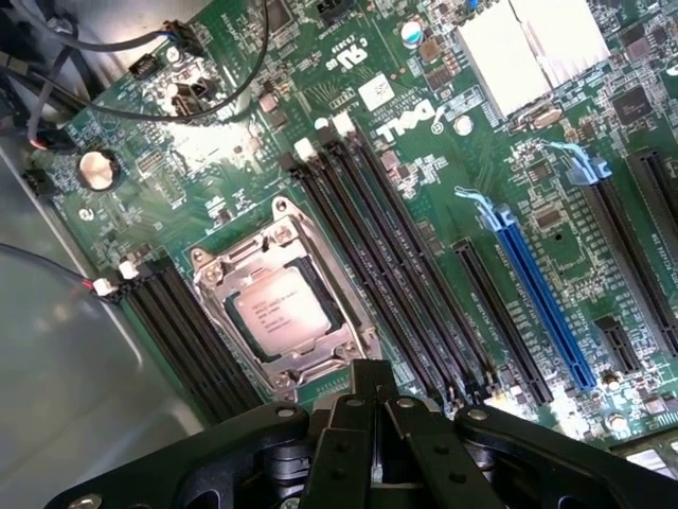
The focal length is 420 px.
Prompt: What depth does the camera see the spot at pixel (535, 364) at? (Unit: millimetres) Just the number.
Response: 199

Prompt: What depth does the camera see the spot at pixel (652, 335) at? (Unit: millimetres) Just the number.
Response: 195

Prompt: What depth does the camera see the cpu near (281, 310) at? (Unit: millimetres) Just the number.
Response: 218

